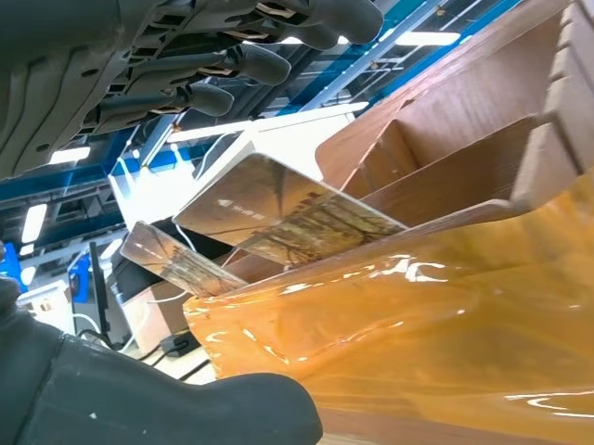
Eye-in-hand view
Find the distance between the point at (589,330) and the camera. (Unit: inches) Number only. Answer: 2.9
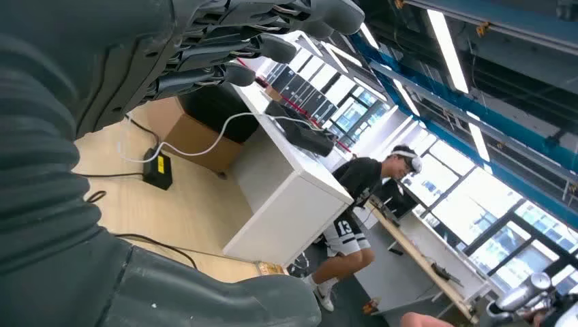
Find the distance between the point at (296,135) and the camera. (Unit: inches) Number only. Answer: 27.5
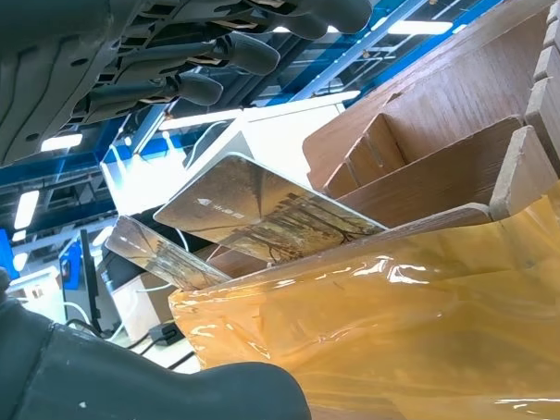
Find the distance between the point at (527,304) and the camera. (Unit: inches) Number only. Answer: 2.9
